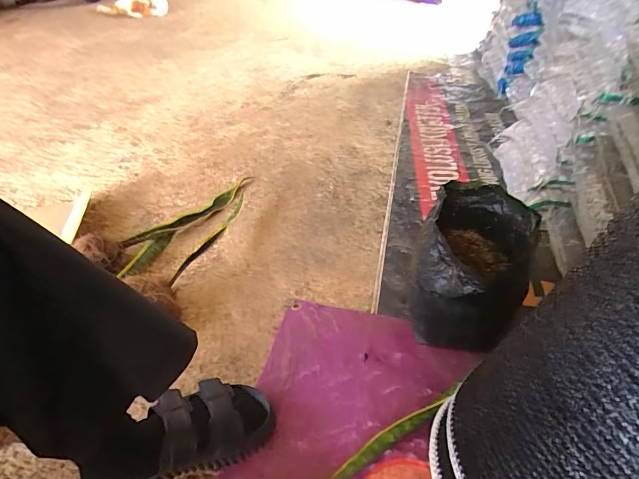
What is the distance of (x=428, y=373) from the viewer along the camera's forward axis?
1.960 feet

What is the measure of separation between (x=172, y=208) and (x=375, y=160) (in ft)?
1.76

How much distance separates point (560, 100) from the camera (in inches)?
28.94

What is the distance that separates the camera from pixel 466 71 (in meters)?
1.42

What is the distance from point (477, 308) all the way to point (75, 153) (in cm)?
115.9

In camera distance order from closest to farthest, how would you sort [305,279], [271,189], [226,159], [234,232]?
[305,279] → [234,232] → [271,189] → [226,159]

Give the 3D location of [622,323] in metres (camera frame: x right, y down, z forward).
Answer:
(0.203, 0.056, 0.262)

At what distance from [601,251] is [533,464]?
0.18 m

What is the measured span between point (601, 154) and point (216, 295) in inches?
28.66

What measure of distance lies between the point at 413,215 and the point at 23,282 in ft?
2.42

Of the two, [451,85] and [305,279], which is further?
[451,85]

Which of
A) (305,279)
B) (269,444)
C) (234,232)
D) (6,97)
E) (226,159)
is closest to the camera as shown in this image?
(269,444)

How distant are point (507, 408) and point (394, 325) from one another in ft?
1.04

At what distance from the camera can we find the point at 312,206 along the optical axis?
36.91 inches

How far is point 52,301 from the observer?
0.30 m

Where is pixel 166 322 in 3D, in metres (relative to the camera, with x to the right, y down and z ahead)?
(-0.142, 0.077, 0.363)

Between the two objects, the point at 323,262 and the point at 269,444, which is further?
the point at 323,262

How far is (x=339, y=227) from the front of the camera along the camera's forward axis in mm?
869

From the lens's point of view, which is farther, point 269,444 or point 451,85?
point 451,85

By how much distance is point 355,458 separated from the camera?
1.622 ft

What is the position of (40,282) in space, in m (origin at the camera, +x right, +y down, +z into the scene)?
(-0.207, 0.032, 0.289)

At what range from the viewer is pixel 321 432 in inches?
21.26

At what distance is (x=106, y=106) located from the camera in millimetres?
1446
